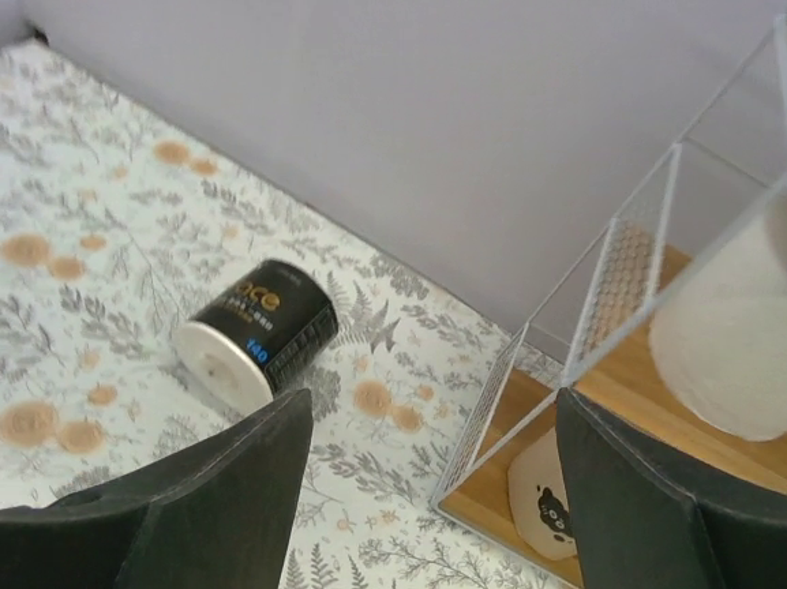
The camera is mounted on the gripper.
If the image were flipped so that up becomes down, which side of the black-wrapped paper towel roll at (253, 340) would the plain white paper-towel roll at (761, 344) be on, left or right?
right

Suppose someone insists the plain white paper-towel roll at (761, 344) is not farther from the camera than the black-wrapped paper towel roll at (253, 340). Are they right or wrong?
right

If the black-wrapped paper towel roll at (253, 340) and the plain white paper-towel roll at (761, 344) were accidentally swapped, on which side of the black-wrapped paper towel roll at (253, 340) would the plain white paper-towel roll at (761, 344) then be, left or right?
left

